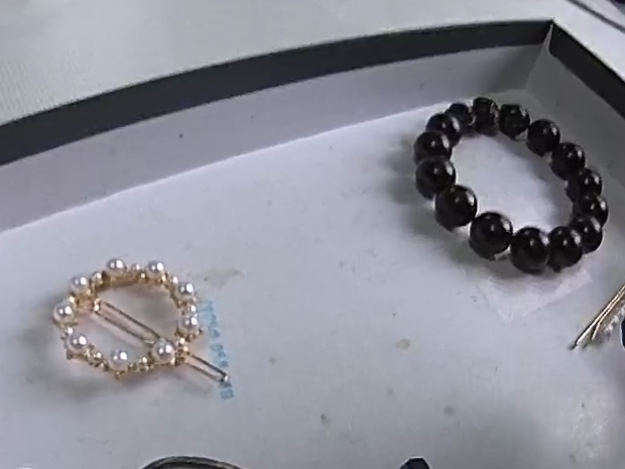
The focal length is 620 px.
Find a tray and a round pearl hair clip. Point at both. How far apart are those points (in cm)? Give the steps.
Tray: at (372, 344), depth ~ 17.6 cm
Round pearl hair clip: at (159, 349), depth ~ 16.6 cm
Gap in the image plane ~ 6.0 cm
Depth gap = 17.6 - 16.6 = 1.0 cm
Distance = sqrt(gap in the image plane**2 + depth gap**2) = sqrt(6.0**2 + 1.0**2) = 6.1 cm
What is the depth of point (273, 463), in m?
0.15
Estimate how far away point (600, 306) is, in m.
0.19
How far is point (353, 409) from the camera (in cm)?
16.4
